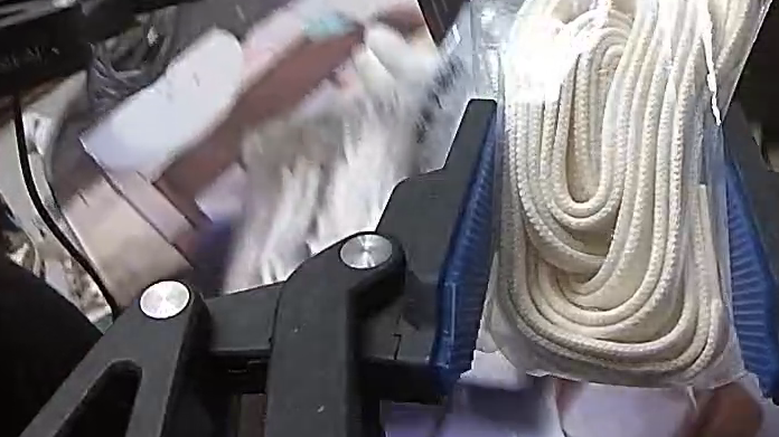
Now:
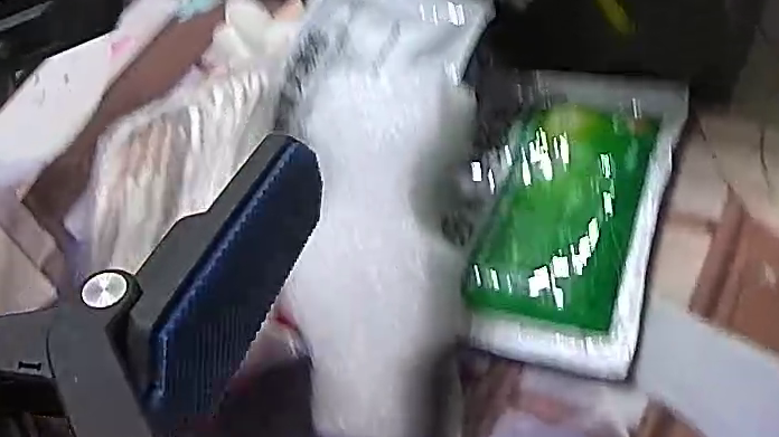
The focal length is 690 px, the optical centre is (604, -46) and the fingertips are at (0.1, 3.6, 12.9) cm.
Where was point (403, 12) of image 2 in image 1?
[534, 47]
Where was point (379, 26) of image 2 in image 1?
[513, 57]
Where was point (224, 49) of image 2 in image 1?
[363, 68]
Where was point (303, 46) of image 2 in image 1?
[444, 70]
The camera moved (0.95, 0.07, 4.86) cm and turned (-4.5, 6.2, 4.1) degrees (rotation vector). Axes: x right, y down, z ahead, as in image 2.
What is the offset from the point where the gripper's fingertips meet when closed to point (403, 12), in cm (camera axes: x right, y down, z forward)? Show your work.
In image 1: (534, 47)
Lens distortion: too large to triangulate
Depth by eye ≈ 19.8 cm
Right of the camera ≈ -6.0 cm
Down from the camera ≈ 1.7 cm
Offset = (right, down, depth) − fingertips = (-6.0, 1.7, 19.8) − (0.1, 3.6, 12.9) = (-6.1, -1.9, 6.9) cm
Would the fingertips close on that exact spot? no
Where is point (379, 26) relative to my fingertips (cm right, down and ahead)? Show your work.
In image 1: (513, 57)
Lens distortion: too large to triangulate
Depth by eye ≈ 19.8 cm
Right of the camera ≈ -6.7 cm
Down from the camera ≈ 2.2 cm
Offset = (right, down, depth) − fingertips = (-6.7, 2.2, 19.8) − (0.1, 3.6, 12.9) = (-6.8, -1.4, 6.9) cm
Would the fingertips close on that exact spot? no
